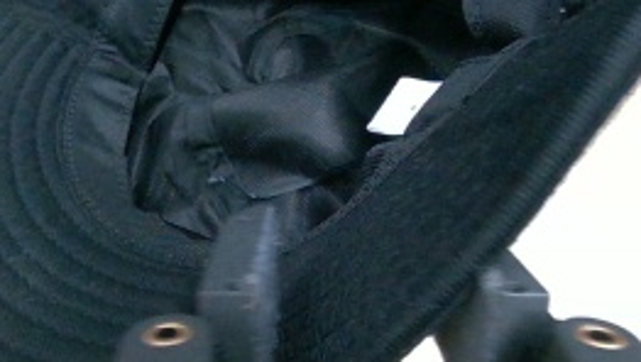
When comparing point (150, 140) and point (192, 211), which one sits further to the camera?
point (150, 140)

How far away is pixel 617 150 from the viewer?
0.24 meters

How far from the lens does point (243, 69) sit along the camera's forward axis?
0.27m

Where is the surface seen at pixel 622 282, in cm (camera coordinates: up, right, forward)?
(-4.1, 12.0, 21.2)

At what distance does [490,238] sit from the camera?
0.275ft

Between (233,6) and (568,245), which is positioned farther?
(233,6)

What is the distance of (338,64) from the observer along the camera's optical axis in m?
0.27

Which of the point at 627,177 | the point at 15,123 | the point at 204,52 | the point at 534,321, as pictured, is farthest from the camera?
the point at 204,52

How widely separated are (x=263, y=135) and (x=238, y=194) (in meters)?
0.03

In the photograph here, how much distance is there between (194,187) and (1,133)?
0.258 feet

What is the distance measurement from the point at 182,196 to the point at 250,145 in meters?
0.04

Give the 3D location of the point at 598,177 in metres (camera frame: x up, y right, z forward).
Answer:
(0.001, 0.121, 0.236)

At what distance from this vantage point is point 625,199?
0.756 feet

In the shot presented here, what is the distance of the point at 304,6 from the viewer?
277 millimetres

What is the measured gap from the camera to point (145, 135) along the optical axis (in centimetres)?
24.5

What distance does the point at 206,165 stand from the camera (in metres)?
0.24

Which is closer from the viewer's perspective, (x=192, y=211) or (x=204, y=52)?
(x=192, y=211)

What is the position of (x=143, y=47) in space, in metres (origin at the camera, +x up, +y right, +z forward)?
(0.062, -0.083, 0.249)

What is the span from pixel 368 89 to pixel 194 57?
3.43 inches

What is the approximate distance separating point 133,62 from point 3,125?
6.7cm

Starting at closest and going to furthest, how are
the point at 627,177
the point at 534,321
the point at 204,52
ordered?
1. the point at 534,321
2. the point at 627,177
3. the point at 204,52

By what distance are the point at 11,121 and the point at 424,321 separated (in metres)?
0.20

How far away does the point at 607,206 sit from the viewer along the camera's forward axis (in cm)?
22.9
